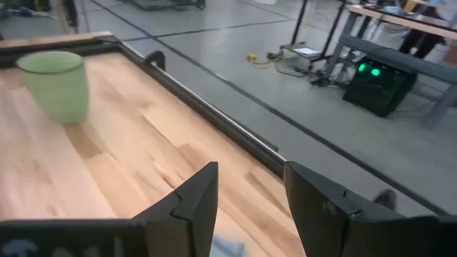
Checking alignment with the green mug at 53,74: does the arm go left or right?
Left, judging by the image.
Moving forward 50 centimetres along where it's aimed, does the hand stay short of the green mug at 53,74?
nope
